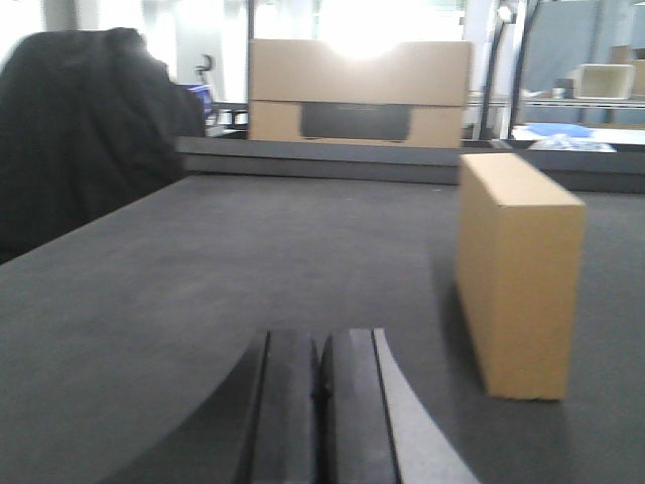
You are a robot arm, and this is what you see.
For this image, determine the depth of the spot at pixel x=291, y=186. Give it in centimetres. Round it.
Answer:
100 cm
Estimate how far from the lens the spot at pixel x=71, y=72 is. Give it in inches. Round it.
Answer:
45 in
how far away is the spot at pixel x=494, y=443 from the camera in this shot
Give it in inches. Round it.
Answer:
13 in
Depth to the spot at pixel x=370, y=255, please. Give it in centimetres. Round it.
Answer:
64 cm
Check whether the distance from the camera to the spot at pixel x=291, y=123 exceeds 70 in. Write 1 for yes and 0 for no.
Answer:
0
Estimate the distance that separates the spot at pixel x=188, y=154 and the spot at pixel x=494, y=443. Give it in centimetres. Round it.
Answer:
89 cm
